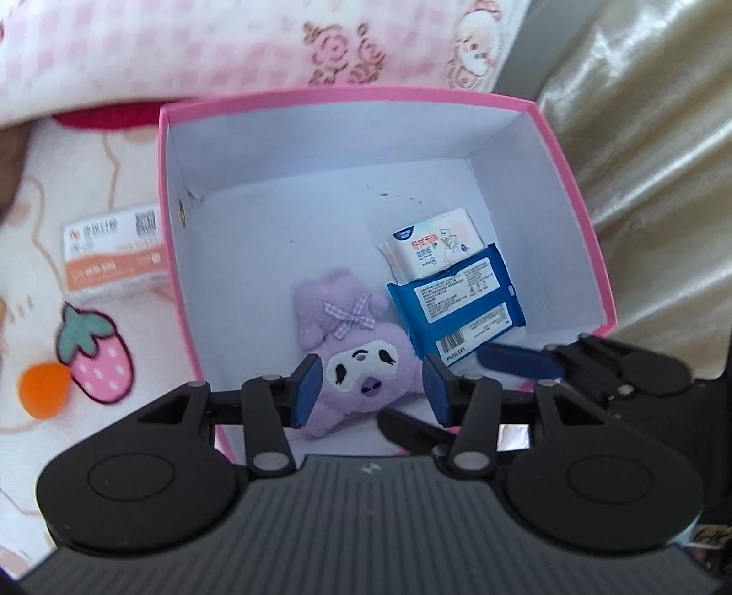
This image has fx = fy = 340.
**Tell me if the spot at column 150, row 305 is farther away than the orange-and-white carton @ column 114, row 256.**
yes

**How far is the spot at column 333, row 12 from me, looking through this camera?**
approximately 22 cm

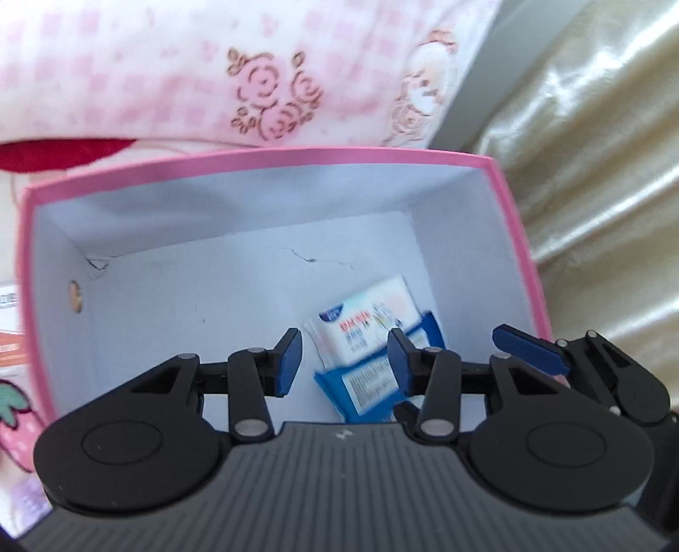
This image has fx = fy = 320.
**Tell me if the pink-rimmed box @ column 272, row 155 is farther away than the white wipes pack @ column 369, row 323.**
no

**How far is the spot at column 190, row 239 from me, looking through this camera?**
approximately 20 cm

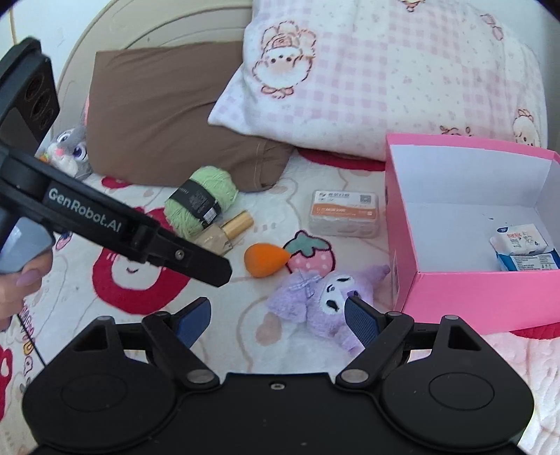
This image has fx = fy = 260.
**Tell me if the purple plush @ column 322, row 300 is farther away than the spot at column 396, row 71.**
no

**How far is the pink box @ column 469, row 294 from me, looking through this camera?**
approximately 15 cm

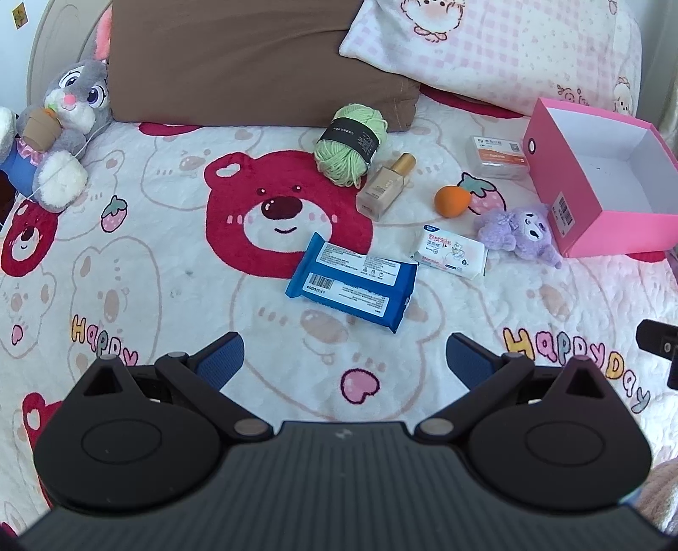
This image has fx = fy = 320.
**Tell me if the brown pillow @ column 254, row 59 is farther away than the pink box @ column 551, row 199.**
yes

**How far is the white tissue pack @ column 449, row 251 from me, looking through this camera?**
approximately 34 cm

